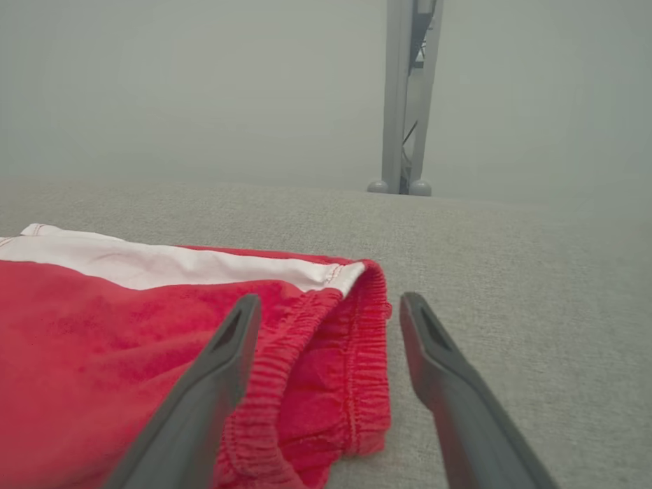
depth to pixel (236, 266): 20.5 cm
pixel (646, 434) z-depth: 13.8 cm
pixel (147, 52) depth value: 60.4 cm
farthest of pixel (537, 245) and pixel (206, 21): pixel (206, 21)
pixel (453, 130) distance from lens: 57.6 cm
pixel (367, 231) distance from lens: 28.2 cm
